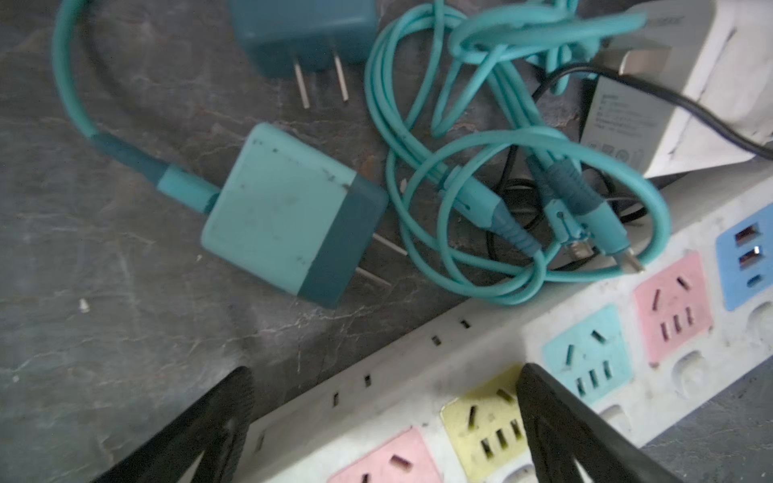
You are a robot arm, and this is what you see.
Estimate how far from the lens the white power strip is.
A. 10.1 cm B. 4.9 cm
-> A. 10.1 cm
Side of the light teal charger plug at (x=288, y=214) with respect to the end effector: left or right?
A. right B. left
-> B. left
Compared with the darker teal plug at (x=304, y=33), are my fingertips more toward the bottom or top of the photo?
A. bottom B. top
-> A. bottom
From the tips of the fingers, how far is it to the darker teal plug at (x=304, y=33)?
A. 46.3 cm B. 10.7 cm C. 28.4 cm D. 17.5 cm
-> B. 10.7 cm
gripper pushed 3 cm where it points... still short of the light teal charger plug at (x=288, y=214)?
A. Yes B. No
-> B. No
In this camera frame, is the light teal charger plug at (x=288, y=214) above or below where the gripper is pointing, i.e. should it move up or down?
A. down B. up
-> B. up
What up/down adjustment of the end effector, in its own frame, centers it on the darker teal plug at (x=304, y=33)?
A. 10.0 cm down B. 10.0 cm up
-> B. 10.0 cm up
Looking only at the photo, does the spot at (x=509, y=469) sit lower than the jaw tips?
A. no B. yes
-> B. yes
